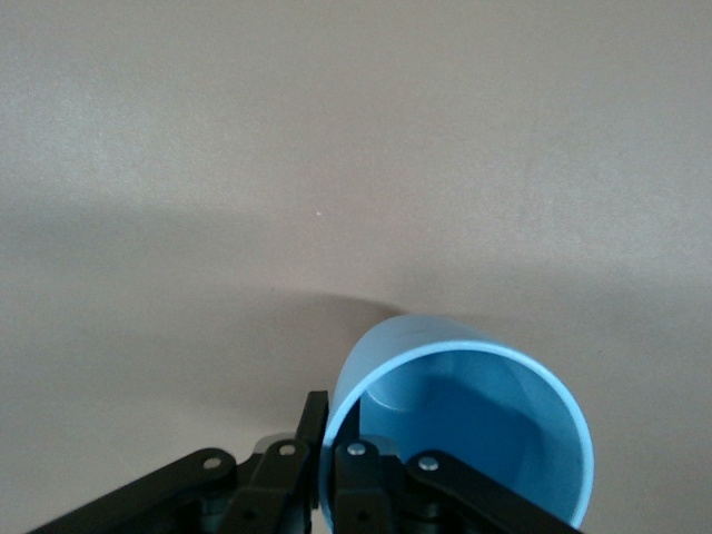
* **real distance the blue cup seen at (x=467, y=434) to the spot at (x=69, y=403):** 20.7 cm
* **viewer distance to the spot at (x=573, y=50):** 21.2 cm
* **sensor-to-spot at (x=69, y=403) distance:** 22.8 cm
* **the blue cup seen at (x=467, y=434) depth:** 19.6 cm
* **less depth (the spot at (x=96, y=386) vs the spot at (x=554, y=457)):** The spot at (x=554, y=457)
